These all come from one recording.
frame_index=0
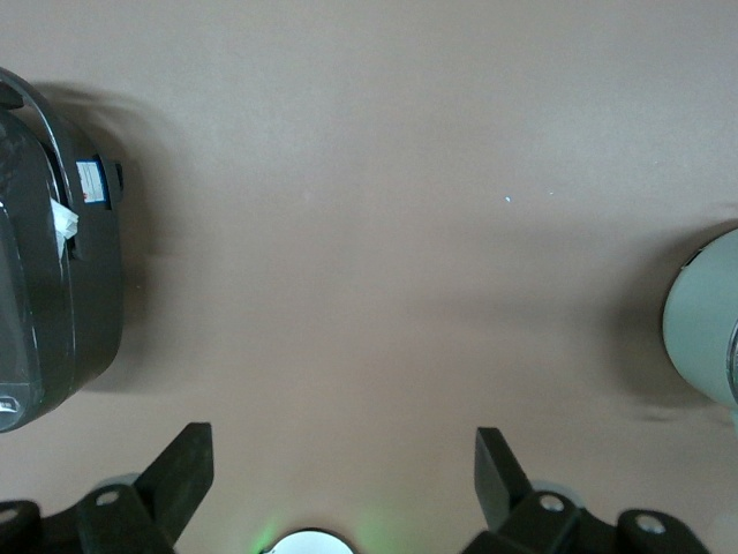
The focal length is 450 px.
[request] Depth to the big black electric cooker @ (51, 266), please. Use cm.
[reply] 43.7 centimetres
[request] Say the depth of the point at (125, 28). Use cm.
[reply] 53.7 centimetres
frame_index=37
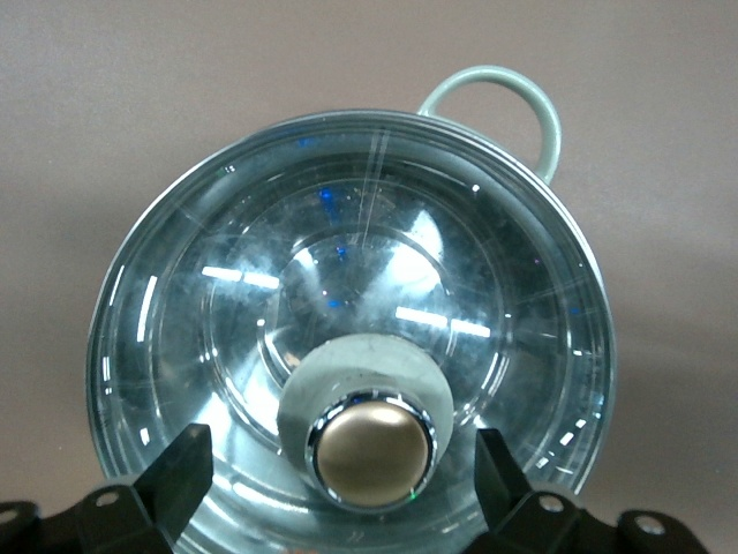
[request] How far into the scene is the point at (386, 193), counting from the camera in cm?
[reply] 22.7 centimetres
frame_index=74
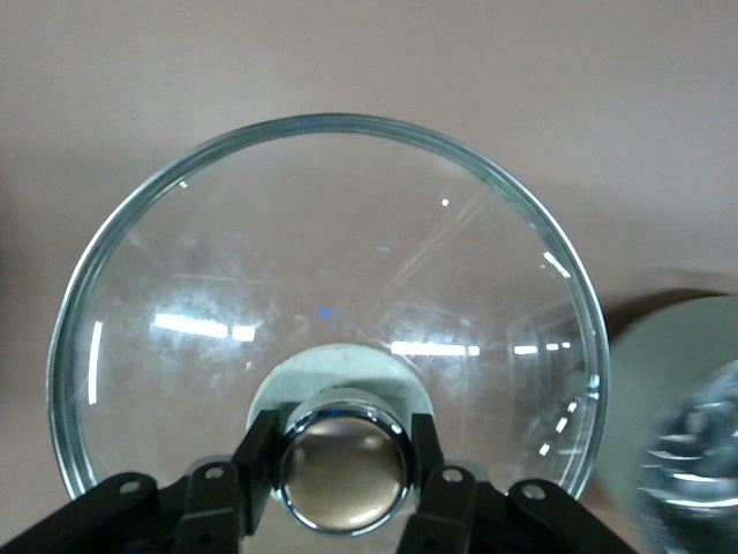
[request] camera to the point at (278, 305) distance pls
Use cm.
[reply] 23.5 centimetres
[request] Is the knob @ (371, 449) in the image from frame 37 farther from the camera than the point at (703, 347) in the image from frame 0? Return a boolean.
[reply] false
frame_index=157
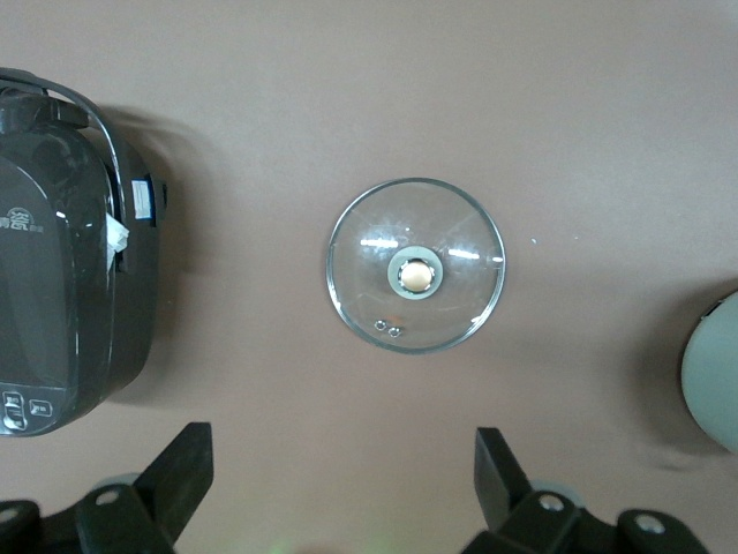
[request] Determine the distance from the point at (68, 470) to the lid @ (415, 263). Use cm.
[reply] 62.7 centimetres
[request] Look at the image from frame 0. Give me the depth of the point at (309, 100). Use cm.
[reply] 55.3 centimetres
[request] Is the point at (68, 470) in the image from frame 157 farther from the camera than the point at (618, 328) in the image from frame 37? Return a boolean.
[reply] true
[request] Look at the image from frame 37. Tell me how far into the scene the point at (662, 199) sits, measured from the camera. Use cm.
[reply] 33.9 centimetres
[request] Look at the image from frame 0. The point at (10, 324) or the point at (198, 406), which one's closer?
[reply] the point at (10, 324)
